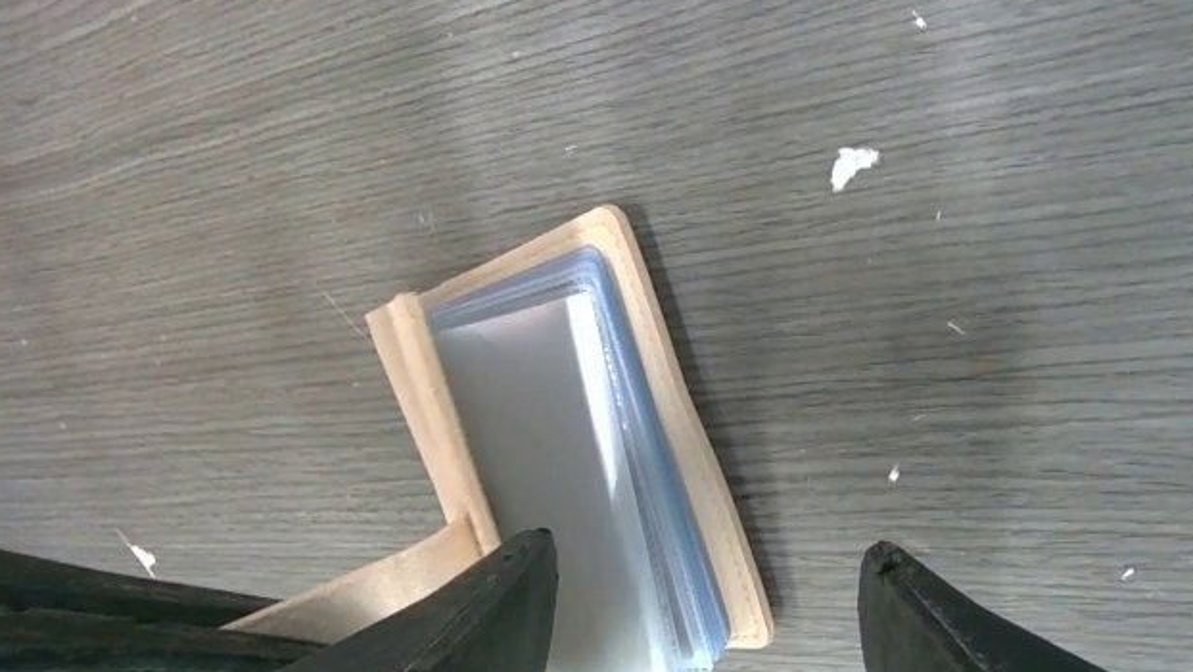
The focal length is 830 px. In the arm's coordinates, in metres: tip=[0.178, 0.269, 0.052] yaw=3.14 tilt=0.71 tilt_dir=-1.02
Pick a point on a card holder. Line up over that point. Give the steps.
Card holder: at (695, 469)
Where the gripper would land: (784, 491)
Offset right in the picture ≈ -0.014 m
Offset up in the picture ≈ 0.008 m
Picture right, in the arm's axes = (cos(yaw), sin(yaw)) = (cos(3.14), sin(3.14)) = (-1.000, 0.002)
Picture up, in the arm's axes = (-sin(yaw), cos(yaw)) = (-0.002, -1.000)
Move = offset right × picture right + offset up × picture up = -0.014 × (-1.000, 0.002) + 0.008 × (-0.002, -1.000) = (0.014, -0.008) m
Goal = tip + move = (0.178, 0.269) + (0.014, -0.008) = (0.192, 0.261) m
Distance to move = √(0.014² + (-0.008)²) = 0.016 m
Lined up before the move (within 0.02 m)? 0.016 < 0.02, so yes
